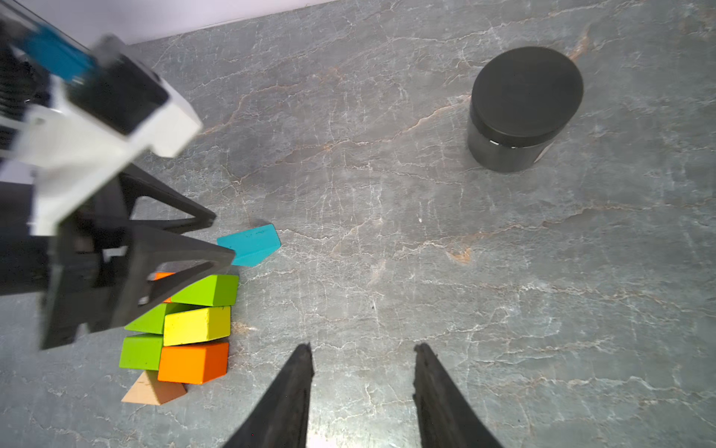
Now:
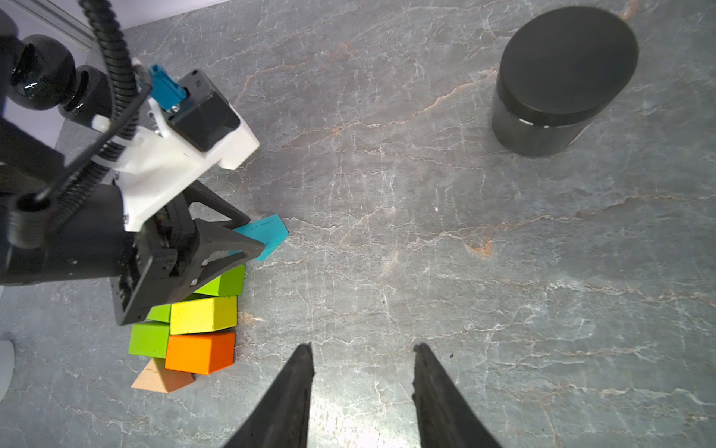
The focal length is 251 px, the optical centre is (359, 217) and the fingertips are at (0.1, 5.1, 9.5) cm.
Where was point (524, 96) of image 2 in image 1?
[492, 120]
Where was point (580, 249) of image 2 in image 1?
[546, 254]
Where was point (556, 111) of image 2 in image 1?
[519, 134]
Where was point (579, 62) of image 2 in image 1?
[536, 93]
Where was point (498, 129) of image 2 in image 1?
[473, 148]
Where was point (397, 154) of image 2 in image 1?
[384, 169]
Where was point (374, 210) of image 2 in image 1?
[363, 221]
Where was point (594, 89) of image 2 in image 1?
[550, 116]
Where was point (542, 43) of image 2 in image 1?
[506, 76]
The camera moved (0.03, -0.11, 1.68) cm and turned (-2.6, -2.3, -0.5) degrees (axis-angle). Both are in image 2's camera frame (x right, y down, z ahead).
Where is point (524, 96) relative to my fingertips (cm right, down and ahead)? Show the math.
Same point in image 1: (492, 120)
Lens distortion: small
Corrected for the turn = (492, 120) rotated by (2.6, 2.3, 0.5) degrees = (509, 106)
Parallax in x = 509 - 524 = -15 px
Pixels from centre = 509 - 359 = 150 px
Depth = (focal length * move right - pixels from centre * move ahead) / parallax = (251 * 0.03 - 150 * 1.68) / (-15) = (7.53 - 252) / (-15) = -244.47 / (-15) = 16.3 cm
Right of the camera ~ 10.7 cm
Down from the camera ~ -7.4 cm
Offset = (right, down, depth) - fingertips = (10.7, -7.4, 16.3) - (0.1, 5.1, 9.5) = (10.6, -12.5, 6.8) cm
Between the fingers? no
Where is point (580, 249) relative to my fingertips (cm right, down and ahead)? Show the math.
Same point in image 1: (546, 254)
Lens distortion: small
Corrected for the turn = (546, 254) rotated by (2.6, 2.3, 0.5) degrees = (561, 245)
Parallax in x = 561 - 580 = -19 px
Pixels from centre = 561 - 359 = 202 px
Depth = (focal length * move right - pixels from centre * move ahead) / parallax = (251 * 0.03 - 202 * 1.68) / (-19) = (7.53 - 339.36) / (-19) = -331.83 / (-19) = 17.5 cm
Right of the camera = (x - centre x) * depth / focal length = (580 - 359) * 17.5 / 251 = 15.4 cm
Down from the camera = (y - centre y) * depth / focal length = (249 - 217) * 17.5 / 251 = 2.2 cm
Offset = (right, down, depth) - fingertips = (15.4, 2.2, 17.5) - (0.1, 5.1, 9.5) = (15.3, -2.9, 8.0) cm
Between the fingers? no
